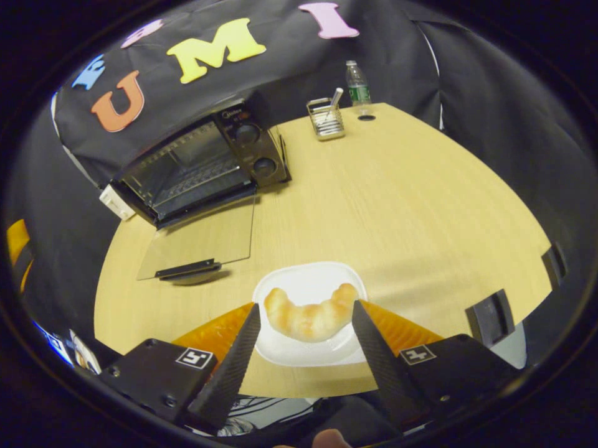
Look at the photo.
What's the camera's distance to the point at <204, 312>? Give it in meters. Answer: 0.240 m
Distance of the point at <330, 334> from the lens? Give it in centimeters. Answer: 17.3 cm
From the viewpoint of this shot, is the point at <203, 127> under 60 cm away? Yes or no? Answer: yes
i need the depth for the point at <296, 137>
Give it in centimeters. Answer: 51.5 cm
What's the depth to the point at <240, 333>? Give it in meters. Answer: 0.096 m
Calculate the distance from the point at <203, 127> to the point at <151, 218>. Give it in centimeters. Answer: 26.3 cm
